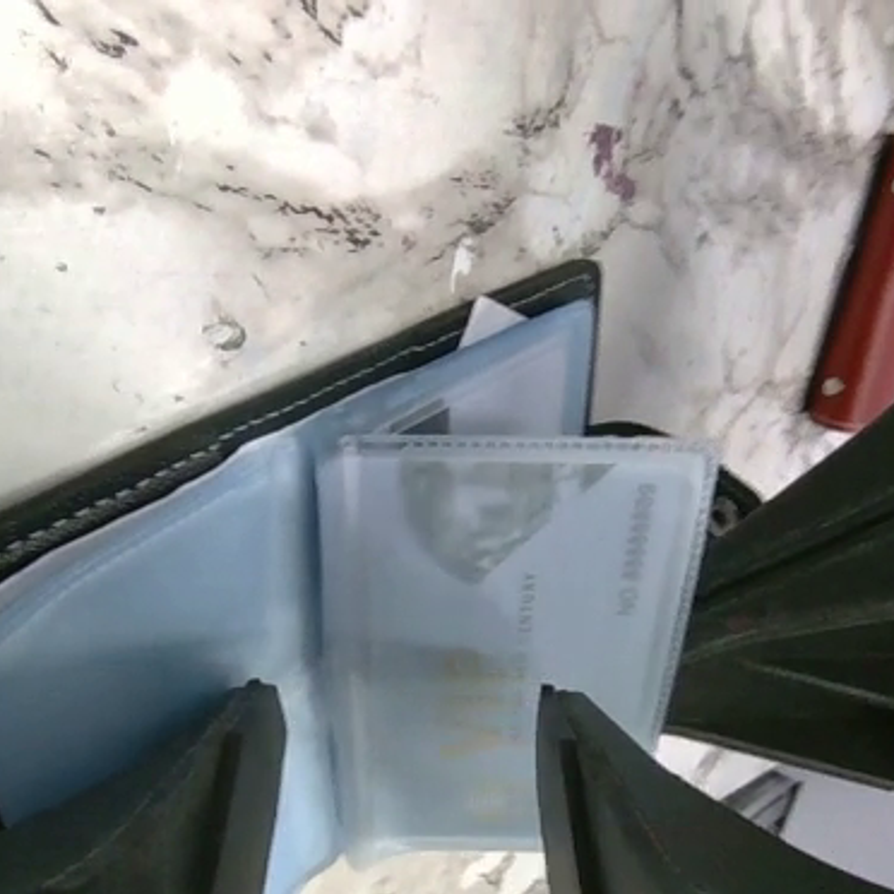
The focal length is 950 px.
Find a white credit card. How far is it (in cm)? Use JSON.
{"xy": [496, 565], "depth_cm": 14.6}
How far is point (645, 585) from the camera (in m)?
0.15
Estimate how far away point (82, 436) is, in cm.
11.2
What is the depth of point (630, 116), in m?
0.19
